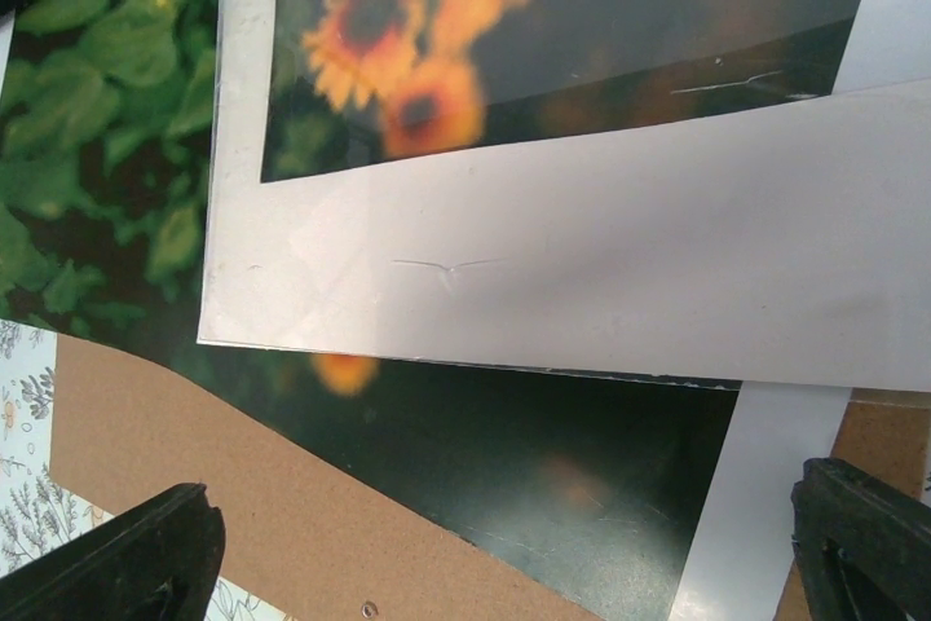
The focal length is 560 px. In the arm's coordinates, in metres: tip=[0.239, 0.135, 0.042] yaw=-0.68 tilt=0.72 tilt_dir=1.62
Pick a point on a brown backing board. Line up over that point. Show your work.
Brown backing board: at (331, 549)
Where the gripper would land: (552, 481)
Gap right in the image ≈ -0.070 m
Gap up in the image ≈ -0.027 m
Image right, in the arm's axes = (cos(yaw), sin(yaw)) = (cos(-0.68), sin(-0.68)) = (0.778, -0.629)
Image up, in the arm's axes = (-sin(yaw), cos(yaw)) = (0.629, 0.778)
Move = gap right × image right + gap up × image up = -0.070 × (0.778, -0.629) + (-0.027) × (0.629, 0.778) = (-0.071, 0.023) m
New position = tip + move = (0.239, 0.135) + (-0.071, 0.023) = (0.168, 0.158) m
Distance to move = √((-0.071)² + 0.023²) = 0.075 m
Lined up before moving (within 0.02 m)? 0.075 ≥ 0.02, so no
